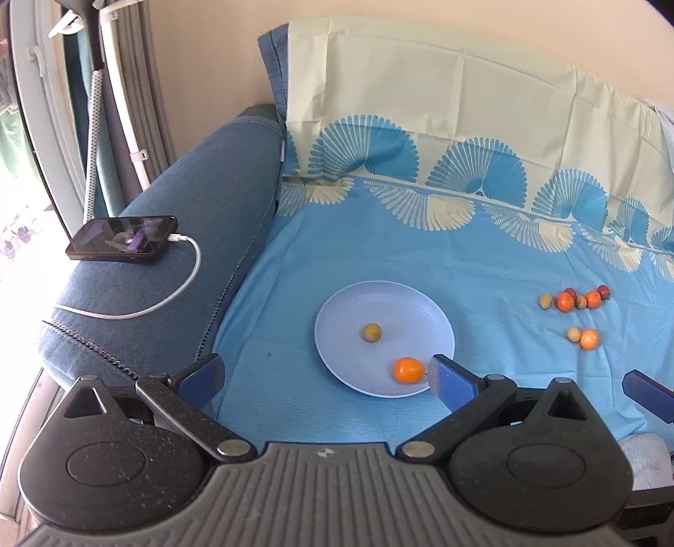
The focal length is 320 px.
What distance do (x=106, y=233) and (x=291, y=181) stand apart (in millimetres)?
467

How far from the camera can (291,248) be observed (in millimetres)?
567

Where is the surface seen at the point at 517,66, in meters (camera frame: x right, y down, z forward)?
(0.440, -0.503, 0.500)

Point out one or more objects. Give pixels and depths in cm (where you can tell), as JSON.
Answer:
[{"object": "phone", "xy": [122, 239], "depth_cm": 32.4}, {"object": "pale blue plate", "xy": [350, 307], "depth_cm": 46.9}, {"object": "white charging cable", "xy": [170, 296]}, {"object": "orange", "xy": [409, 370], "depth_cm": 37.6}, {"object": "small brown fruit", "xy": [372, 333], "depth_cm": 42.7}]

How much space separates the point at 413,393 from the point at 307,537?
352mm

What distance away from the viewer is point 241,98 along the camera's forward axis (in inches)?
31.72

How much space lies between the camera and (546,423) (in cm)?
6.0

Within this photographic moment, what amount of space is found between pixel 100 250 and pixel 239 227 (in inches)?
9.08

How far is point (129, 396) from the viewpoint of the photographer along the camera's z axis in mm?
81

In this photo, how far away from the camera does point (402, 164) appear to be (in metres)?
0.686

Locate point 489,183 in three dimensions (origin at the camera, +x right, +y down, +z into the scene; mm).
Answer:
(399, -245, 679)

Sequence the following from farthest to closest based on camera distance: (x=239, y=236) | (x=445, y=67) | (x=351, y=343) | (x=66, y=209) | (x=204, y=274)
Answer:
1. (x=66, y=209)
2. (x=445, y=67)
3. (x=239, y=236)
4. (x=351, y=343)
5. (x=204, y=274)

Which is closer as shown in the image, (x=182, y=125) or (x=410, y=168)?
(x=410, y=168)

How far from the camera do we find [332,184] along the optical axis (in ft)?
2.316

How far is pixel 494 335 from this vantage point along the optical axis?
445 mm

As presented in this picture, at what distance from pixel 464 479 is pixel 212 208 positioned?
1.500 ft

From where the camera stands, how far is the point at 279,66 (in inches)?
24.28

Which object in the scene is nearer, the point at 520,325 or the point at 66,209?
the point at 520,325
